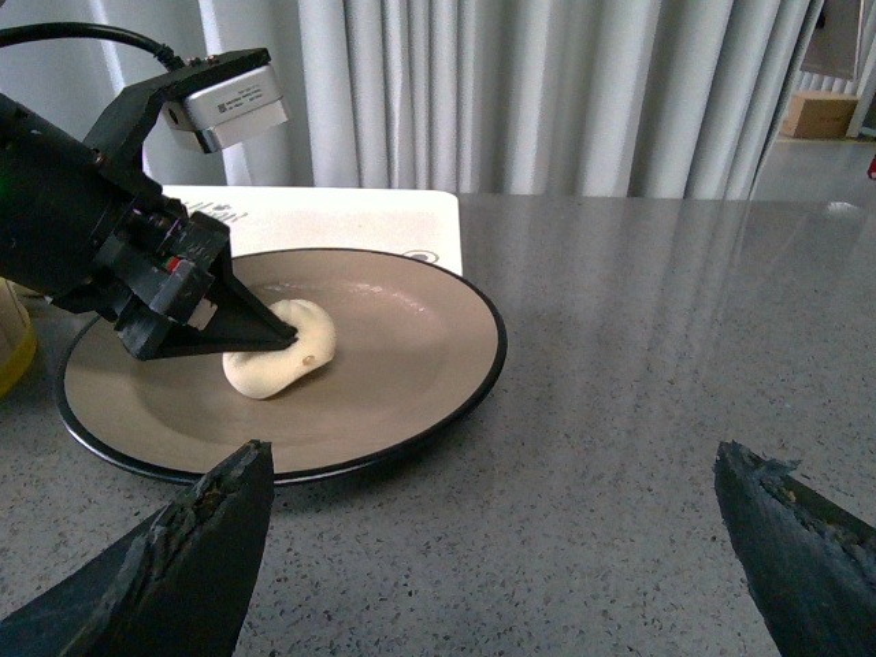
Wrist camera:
fingertip approach offset of the plate near x=420, y=336 - 20.9 cm
side offset from the gripper to the plate near x=420, y=336 - left 1.9 cm
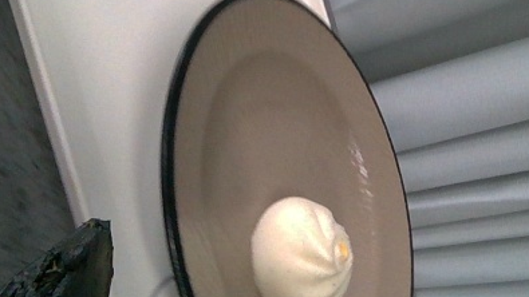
fingertip approach offset of the plate near x=273, y=118 - 19.0 cm
side offset from the gripper to the plate near x=273, y=118 - left 1.0 cm
